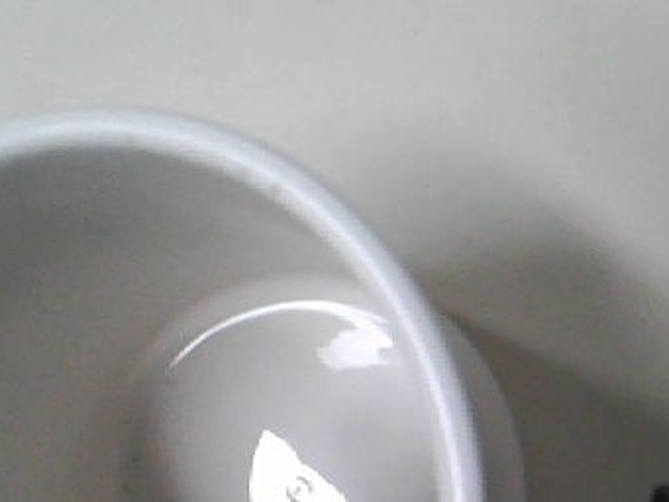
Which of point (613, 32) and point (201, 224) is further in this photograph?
point (613, 32)

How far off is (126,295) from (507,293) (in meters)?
0.070

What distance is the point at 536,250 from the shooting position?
18.4cm

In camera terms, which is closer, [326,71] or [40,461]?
[40,461]

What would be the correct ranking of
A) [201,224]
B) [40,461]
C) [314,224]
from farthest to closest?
[40,461]
[201,224]
[314,224]

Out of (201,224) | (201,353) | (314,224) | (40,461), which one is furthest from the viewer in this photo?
(201,353)

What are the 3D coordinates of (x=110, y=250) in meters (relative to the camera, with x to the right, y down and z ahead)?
(-0.034, 0.000, 0.152)

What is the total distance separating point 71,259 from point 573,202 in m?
0.092

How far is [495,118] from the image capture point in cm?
19.1

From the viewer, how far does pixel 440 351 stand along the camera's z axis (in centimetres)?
10.1

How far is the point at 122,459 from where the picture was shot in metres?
0.195

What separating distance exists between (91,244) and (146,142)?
0.039 m

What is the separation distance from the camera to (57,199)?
13.0 cm

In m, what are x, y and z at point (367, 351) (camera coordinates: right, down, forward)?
(0.006, 0.020, 0.186)

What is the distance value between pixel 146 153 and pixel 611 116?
0.103 metres

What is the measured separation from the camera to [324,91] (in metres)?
0.202

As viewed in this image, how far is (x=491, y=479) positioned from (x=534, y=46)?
85 mm

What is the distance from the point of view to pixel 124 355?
189 mm

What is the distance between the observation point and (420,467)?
179mm

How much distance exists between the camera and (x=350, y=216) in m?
0.105

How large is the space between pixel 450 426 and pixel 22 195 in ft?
0.209

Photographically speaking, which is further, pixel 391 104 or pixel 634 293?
pixel 391 104

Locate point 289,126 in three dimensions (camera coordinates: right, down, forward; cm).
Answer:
(-0.9, -2.6, 20.3)
